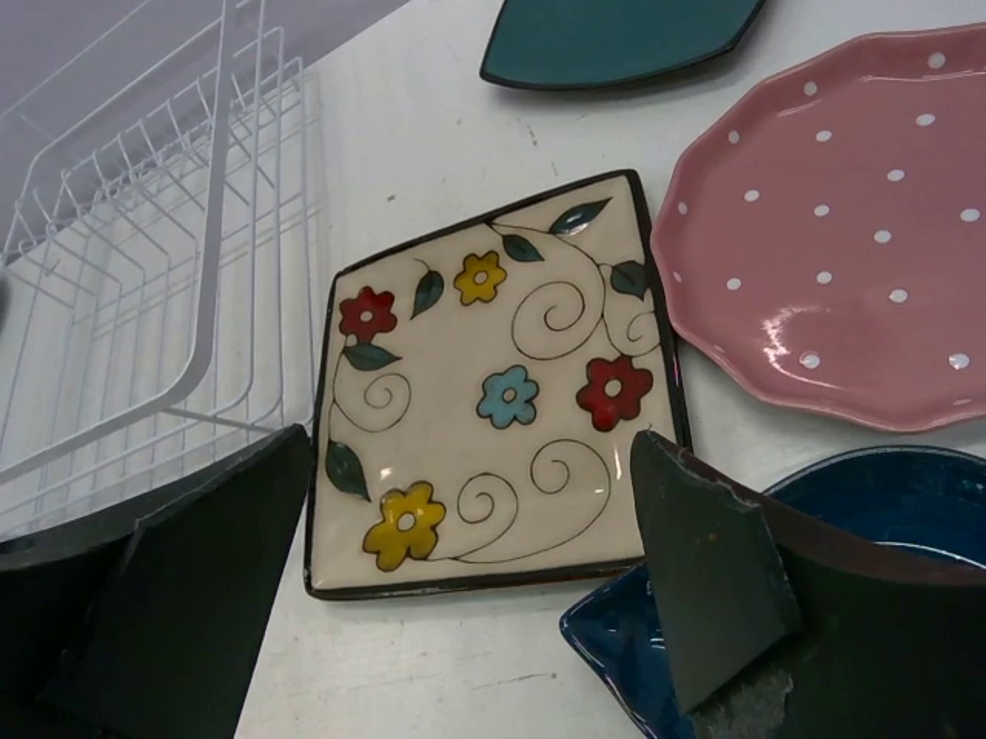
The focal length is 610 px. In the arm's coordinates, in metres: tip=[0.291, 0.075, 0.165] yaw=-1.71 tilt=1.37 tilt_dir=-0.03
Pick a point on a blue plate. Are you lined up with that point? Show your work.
Blue plate: pixel (624, 655)
Going straight down, the gripper lands at: (627, 541)
Gap right in the picture ≈ -0.002 m
Gap up in the picture ≈ -0.045 m
Picture right, in the arm's axes = (cos(yaw), sin(yaw)) = (cos(-1.71), sin(-1.71)) = (-0.139, -0.990)
Picture up, in the arm's axes = (-sin(yaw), cos(yaw)) = (0.990, -0.139)
Move = gap right × picture right + gap up × picture up = -0.002 × (-0.139, -0.990) + (-0.045) × (0.990, -0.139) = (-0.044, 0.008) m
Target = tip + move = (0.291, 0.075) + (-0.044, 0.008) = (0.247, 0.083) m
Length of the move = √((-0.044)² + 0.008²) = 0.045 m
Lined up (within 0.02 m)? 0.045 ≥ 0.02, so no
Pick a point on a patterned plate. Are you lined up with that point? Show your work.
Patterned plate: pixel (493, 387)
Going straight down, the gripper lands at: (627, 541)
Gap right in the picture ≈ -0.066 m
Gap up in the picture ≈ 0.089 m
Picture right, in the arm's axes = (cos(yaw), sin(yaw)) = (cos(-1.71), sin(-1.71)) = (-0.139, -0.990)
Picture up, in the arm's axes = (-sin(yaw), cos(yaw)) = (0.990, -0.139)
Move = gap right × picture right + gap up × picture up = -0.066 × (-0.139, -0.990) + 0.089 × (0.990, -0.139) = (0.097, 0.053) m
Target = tip + move = (0.291, 0.075) + (0.097, 0.053) = (0.388, 0.128) m
Length of the move = √(0.097² + 0.053²) = 0.111 m
Lined up (within 0.02 m)? 0.111 ≥ 0.02, so no
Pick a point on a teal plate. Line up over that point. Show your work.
Teal plate: pixel (617, 37)
Going straight down, the gripper lands at: (627, 541)
Gap right in the picture ≈ 0.025 m
Gap up in the picture ≈ 0.304 m
Picture right, in the arm's axes = (cos(yaw), sin(yaw)) = (cos(-1.71), sin(-1.71)) = (-0.139, -0.990)
Picture up, in the arm's axes = (-sin(yaw), cos(yaw)) = (0.990, -0.139)
Move = gap right × picture right + gap up × picture up = 0.025 × (-0.139, -0.990) + 0.304 × (0.990, -0.139) = (0.297, -0.067) m
Target = tip + move = (0.291, 0.075) + (0.297, -0.067) = (0.588, 0.008) m
Length of the move = √(0.297² + (-0.067)²) = 0.304 m
Lined up before moving (within 0.02 m)? 0.304 ≥ 0.02, so no
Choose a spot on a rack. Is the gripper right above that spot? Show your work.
Rack: pixel (208, 277)
Going straight down, the gripper lands at: (627, 541)
Gap right in the picture ≈ -0.179 m
Gap up in the picture ≈ 0.131 m
Picture right, in the arm's axes = (cos(yaw), sin(yaw)) = (cos(-1.71), sin(-1.71)) = (-0.139, -0.990)
Picture up, in the arm's axes = (-sin(yaw), cos(yaw)) = (0.990, -0.139)
Move = gap right × picture right + gap up × picture up = -0.179 × (-0.139, -0.990) + 0.131 × (0.990, -0.139) = (0.155, 0.159) m
Target = tip + move = (0.291, 0.075) + (0.155, 0.159) = (0.446, 0.234) m
Length of the move = √(0.155² + 0.159²) = 0.222 m
Lined up (within 0.02 m)? 0.222 ≥ 0.02, so no
